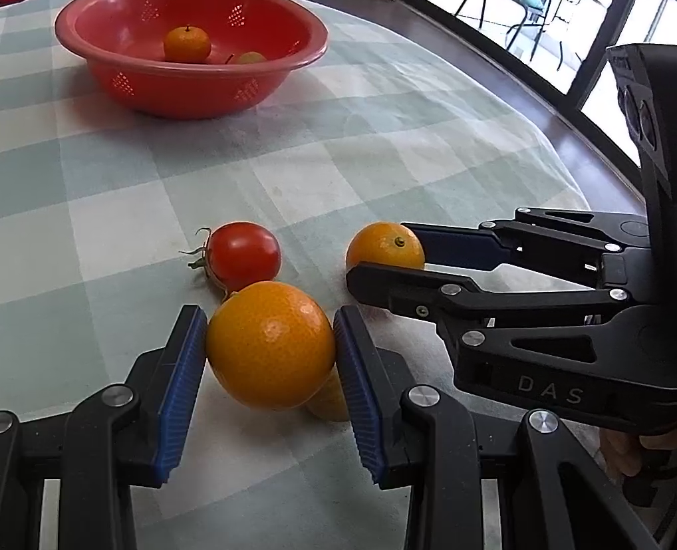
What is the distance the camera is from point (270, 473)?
13.8 cm

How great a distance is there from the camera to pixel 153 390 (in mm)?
81

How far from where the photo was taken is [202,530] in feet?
0.383

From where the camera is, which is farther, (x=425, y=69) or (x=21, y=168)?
(x=425, y=69)

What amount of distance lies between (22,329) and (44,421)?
0.309 feet

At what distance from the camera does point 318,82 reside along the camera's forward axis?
1.033ft

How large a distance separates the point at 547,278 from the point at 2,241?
31.7 cm

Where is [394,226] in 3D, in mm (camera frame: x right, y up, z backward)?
(25, 21, -184)

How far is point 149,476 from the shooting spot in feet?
0.219

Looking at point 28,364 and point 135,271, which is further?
point 135,271

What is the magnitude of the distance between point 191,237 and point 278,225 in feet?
0.152

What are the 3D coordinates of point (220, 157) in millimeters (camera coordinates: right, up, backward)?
(-69, 68, -226)

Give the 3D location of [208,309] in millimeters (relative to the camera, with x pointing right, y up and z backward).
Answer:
(-55, -16, -170)

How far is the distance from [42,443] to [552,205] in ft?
1.166

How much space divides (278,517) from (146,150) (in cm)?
20.2

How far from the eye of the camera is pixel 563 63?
2400mm

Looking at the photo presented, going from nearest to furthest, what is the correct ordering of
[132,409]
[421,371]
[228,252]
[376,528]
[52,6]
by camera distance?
1. [132,409]
2. [376,528]
3. [228,252]
4. [421,371]
5. [52,6]

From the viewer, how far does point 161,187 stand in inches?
7.90

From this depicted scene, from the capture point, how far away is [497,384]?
0.363 feet

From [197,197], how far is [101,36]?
0.570ft

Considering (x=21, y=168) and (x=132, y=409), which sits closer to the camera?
(x=132, y=409)

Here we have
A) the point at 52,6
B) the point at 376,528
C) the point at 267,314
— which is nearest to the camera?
the point at 267,314

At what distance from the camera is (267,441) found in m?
0.145
